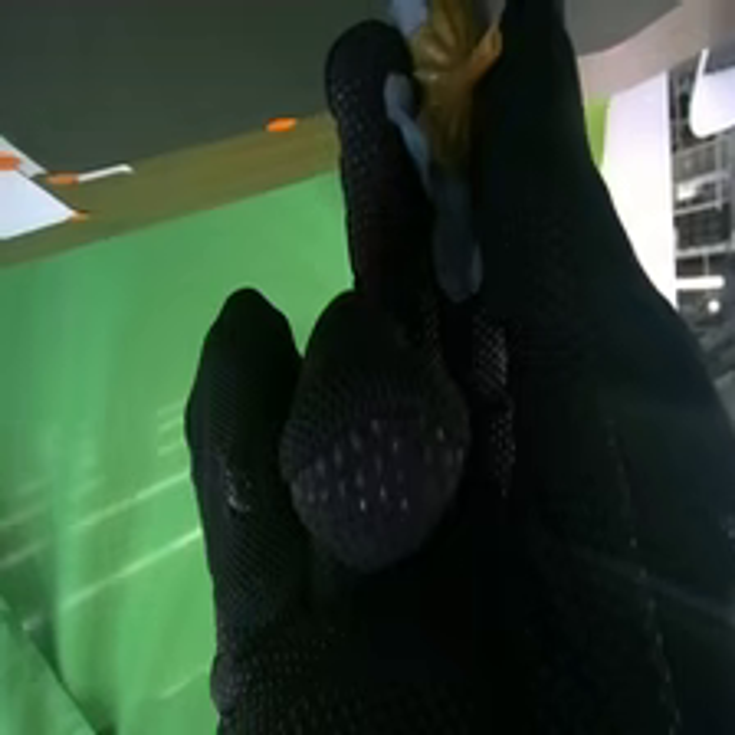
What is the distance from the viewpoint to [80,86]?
0.442ft

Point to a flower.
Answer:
[447,73]

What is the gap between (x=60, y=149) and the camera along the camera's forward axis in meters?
0.159

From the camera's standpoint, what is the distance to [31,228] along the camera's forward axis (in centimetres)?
20.5

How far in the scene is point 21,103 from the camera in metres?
0.134
